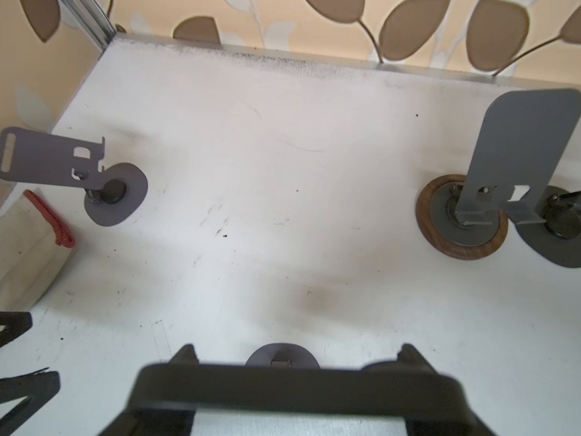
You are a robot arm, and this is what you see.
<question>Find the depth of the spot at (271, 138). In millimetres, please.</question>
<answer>Around 356 mm.</answer>
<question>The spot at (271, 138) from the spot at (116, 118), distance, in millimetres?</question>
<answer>Estimated: 248 mm.</answer>
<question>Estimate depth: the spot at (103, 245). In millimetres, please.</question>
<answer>That's 334 mm.</answer>
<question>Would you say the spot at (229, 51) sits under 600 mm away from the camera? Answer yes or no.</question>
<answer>Yes.</answer>
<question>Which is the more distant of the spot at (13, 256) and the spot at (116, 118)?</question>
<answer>The spot at (116, 118) is more distant.</answer>
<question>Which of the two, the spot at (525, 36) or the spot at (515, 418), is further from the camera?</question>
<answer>The spot at (525, 36) is further.</answer>
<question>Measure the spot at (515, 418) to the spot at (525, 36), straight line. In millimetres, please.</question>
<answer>About 402 mm apart.</answer>
